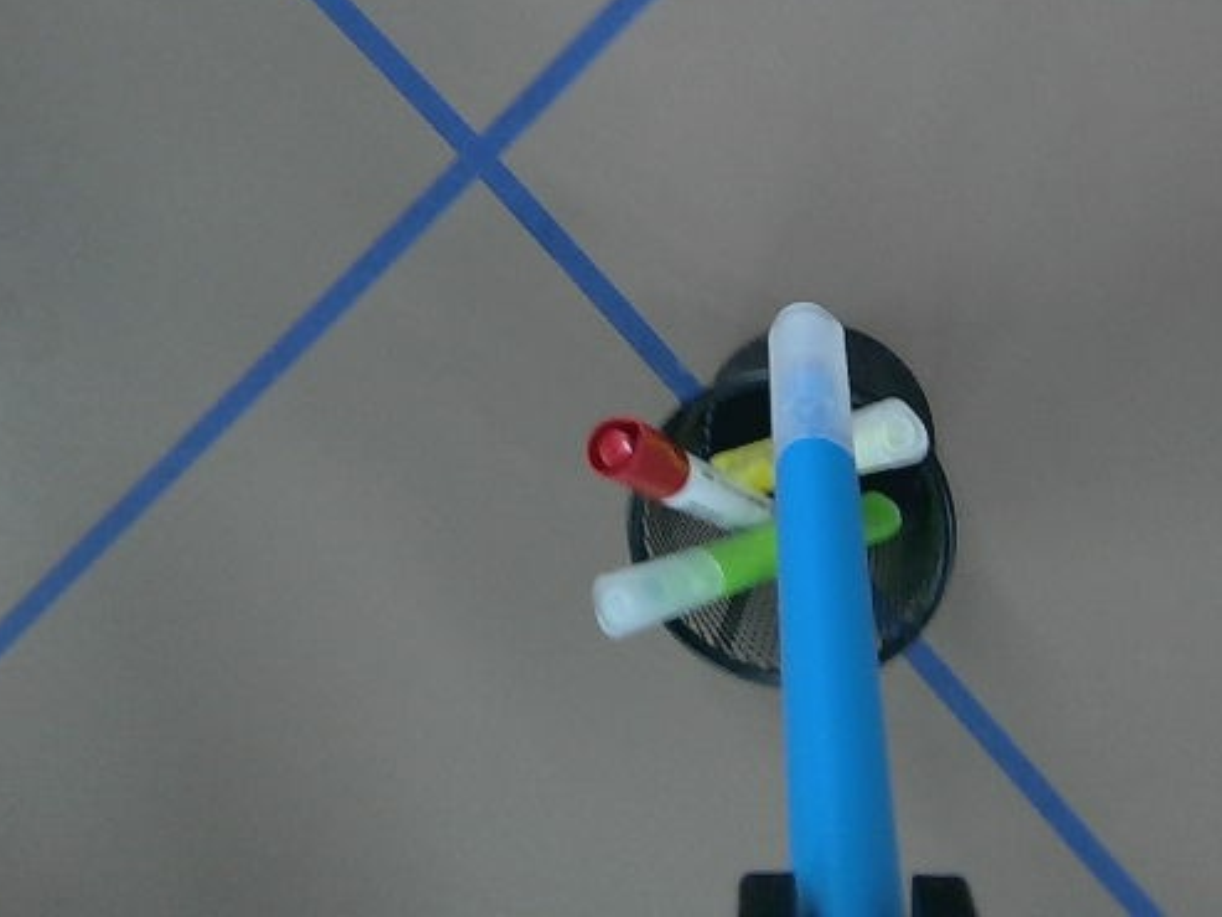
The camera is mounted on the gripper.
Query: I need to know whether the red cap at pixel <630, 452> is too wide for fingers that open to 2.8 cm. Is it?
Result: no
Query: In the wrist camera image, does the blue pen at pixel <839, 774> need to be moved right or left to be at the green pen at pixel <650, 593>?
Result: left
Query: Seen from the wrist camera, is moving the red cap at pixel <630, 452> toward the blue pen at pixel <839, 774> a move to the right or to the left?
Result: right
